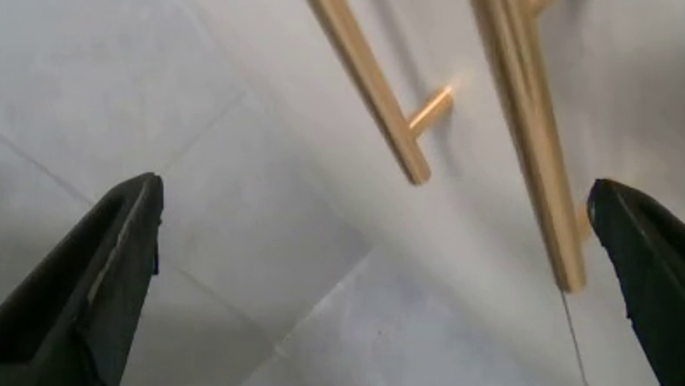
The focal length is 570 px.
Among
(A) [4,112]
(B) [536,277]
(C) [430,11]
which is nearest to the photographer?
(C) [430,11]

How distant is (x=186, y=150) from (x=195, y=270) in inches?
6.83

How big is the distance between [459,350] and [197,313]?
0.359 m

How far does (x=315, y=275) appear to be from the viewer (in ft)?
2.814

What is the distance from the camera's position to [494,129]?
0.835ft

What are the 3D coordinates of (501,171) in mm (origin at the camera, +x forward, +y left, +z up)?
(284, -79, 11)

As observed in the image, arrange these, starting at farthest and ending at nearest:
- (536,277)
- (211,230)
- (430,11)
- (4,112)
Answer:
1. (211,230)
2. (4,112)
3. (536,277)
4. (430,11)

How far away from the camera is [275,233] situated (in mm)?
772

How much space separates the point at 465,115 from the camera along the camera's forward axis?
0.875 ft

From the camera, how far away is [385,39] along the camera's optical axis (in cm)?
26.7

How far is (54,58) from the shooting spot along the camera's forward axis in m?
0.508

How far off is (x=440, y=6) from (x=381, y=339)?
67.8cm

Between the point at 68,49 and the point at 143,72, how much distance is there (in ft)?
0.232

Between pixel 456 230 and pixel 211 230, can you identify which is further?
pixel 211 230

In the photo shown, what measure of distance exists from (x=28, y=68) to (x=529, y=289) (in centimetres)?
45.8

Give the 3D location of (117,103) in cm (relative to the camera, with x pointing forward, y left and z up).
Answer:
(55.7, 22.0, 8.7)

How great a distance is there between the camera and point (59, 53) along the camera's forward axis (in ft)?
1.667

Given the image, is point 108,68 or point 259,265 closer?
point 108,68

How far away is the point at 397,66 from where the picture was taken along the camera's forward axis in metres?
0.282

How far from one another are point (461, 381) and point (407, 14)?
2.027 feet

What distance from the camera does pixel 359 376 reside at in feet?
2.675

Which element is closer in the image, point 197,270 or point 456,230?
point 456,230

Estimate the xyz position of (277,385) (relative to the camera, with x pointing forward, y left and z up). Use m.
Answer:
(0.870, 0.100, -0.296)
